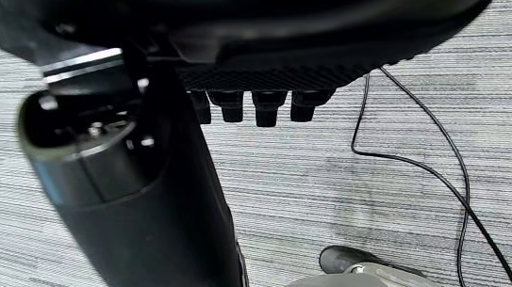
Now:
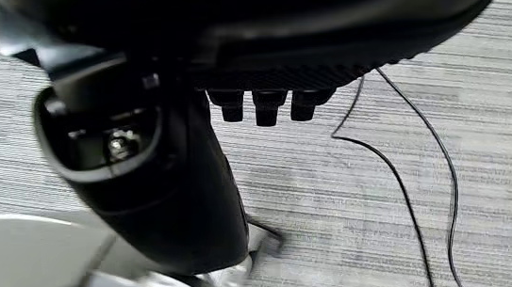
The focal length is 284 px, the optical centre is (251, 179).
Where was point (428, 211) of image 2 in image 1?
[433, 217]
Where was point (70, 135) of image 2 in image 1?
on the gripper
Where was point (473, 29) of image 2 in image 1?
[494, 2]
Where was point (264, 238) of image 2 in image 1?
hidden
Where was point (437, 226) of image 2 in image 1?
[444, 234]
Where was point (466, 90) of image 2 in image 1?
[484, 76]
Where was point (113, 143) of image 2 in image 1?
moved
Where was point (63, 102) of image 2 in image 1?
on the gripper
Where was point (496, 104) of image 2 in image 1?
out of view
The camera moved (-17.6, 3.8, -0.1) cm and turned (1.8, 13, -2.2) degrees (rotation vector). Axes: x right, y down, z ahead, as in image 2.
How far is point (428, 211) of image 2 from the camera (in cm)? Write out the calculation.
In image 1: (433, 217)
Lens distortion: small
With the camera's turn undone = (433, 217) rotated by (-1.8, -13, 2.2) degrees = (352, 227)
Disparity in x = 352 - 428 = -76 px
Pixels from centre = 352 - 251 = 101 px
Depth = (focal length * move right - pixels from centre * move ahead) / disparity = (284 * (-17.6) - 101 * (-0.1)) / (-76) = (-4998.4 - (-10.1)) / (-76) = -4988.3 / (-76) = 65.6 cm
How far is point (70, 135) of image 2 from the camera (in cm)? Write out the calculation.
In image 1: it moves with the camera, so can't triangulate
Estimated depth: about 5.9 cm
